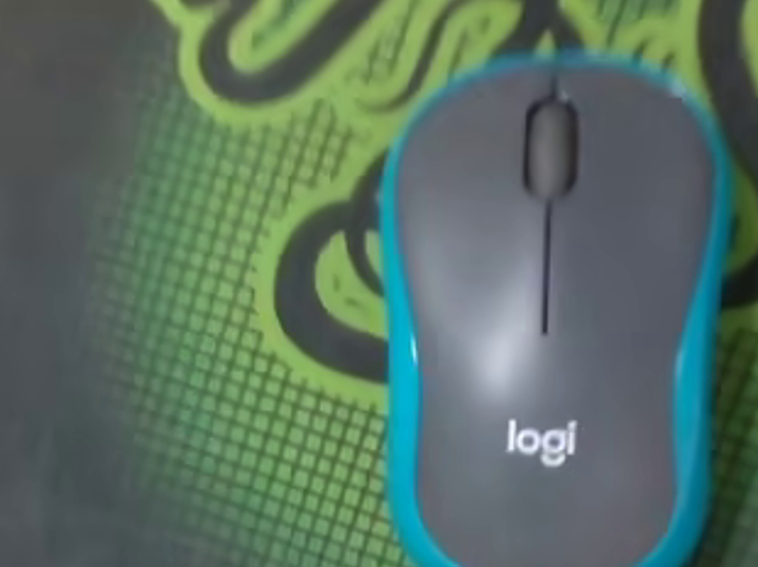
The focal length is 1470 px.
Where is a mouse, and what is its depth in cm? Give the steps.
Pixel: (553, 194)
Edge pixels: (390, 334), (715, 334)
Size in pixels = 715 - 390 = 325 px
Physical size: about 5.4 cm
Distance from the camera = focal length * physical size / size in pixels = 1470 * 5.4 / 325 = 24.4 cm
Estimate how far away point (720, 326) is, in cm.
27.1
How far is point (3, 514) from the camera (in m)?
0.299
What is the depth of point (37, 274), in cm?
29.4
